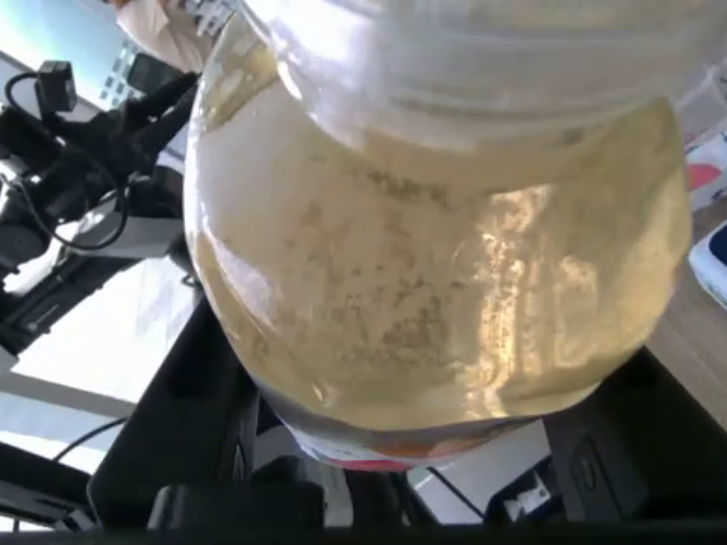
3D dist the surface at x=671, y=353 to the surface at x=124, y=189 - 51.6 cm
3D dist the surface at x=37, y=215 to the surface at x=726, y=418 - 61.2 cm
3D dist the surface at x=674, y=335 to the surface at x=43, y=297 - 63.3 cm
the surface at x=726, y=418 depth from viewpoint - 32.8 cm
